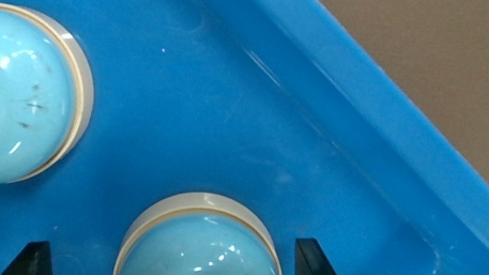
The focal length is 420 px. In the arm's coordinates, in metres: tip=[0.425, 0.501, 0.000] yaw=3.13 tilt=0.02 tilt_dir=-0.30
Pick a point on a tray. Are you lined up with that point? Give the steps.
Tray: at (234, 90)
Going straight down, the gripper lands at: (173, 247)
Gap right in the image: about 0.024 m
Gap up in the image: about 0.061 m
Image right, in the arm's axes = (cos(yaw), sin(yaw)) = (cos(3.13), sin(3.13)) = (-1.000, 0.012)
Image up, in the arm's axes = (-sin(yaw), cos(yaw)) = (-0.012, -1.000)
Move = gap right * image right + gap up * image up = 0.024 * (-1.000, 0.012) + 0.061 * (-0.012, -1.000) = (-0.025, -0.061) m
Goal = tip + move = (0.425, 0.501) + (-0.025, -0.061) = (0.400, 0.440) m
Length of the move = sqrt((-0.025)^2 + (-0.061)^2) = 0.066 m
Lined up (within 0.02 m)? 0.066 >= 0.02, so no
